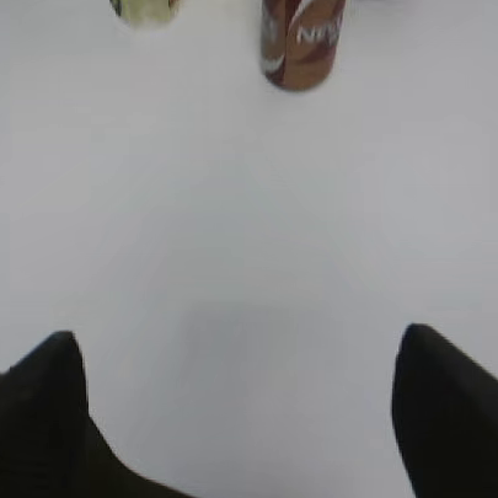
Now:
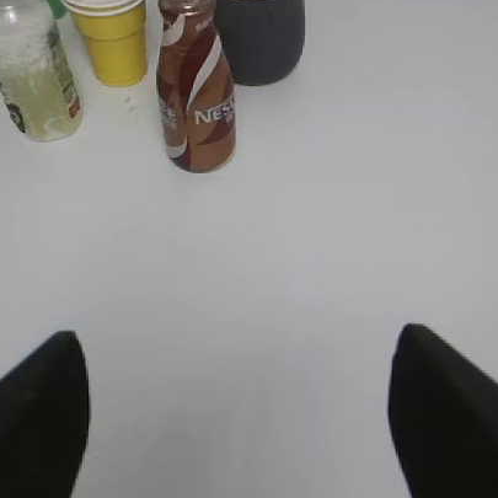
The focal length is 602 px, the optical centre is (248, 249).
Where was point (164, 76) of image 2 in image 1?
out of view
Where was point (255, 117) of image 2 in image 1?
[360, 35]
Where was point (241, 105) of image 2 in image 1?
[350, 21]
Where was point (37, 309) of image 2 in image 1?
[111, 206]
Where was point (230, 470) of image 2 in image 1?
[268, 397]
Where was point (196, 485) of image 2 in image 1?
[234, 404]
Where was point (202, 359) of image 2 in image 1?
[260, 287]
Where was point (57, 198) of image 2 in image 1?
[143, 93]
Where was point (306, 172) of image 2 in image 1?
[402, 109]
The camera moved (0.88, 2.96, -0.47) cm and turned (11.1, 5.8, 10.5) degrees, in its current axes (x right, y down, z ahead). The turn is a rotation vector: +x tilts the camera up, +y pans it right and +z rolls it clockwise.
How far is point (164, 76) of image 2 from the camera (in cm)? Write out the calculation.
Same point in image 1: out of view, so can't triangulate
Depth: about 39.5 cm
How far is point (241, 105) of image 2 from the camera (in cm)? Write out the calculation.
Same point in image 1: (350, 21)
Lens distortion: small
Without the rotation = (350, 21) rotated by (-11.1, -5.8, -10.5) degrees = (254, 139)
Disparity in y = 139 - 105 = 34 px
Pixels from centre = 139 - 249 = -110 px
Depth = (focal length * move down - pixels from centre * move ahead) / disparity = (602 * 2.96 - (-110) * (-0.47)) / 34 = (1781.92 - 51.7) / 34 = 1730.22 / 34 = 50.9 cm
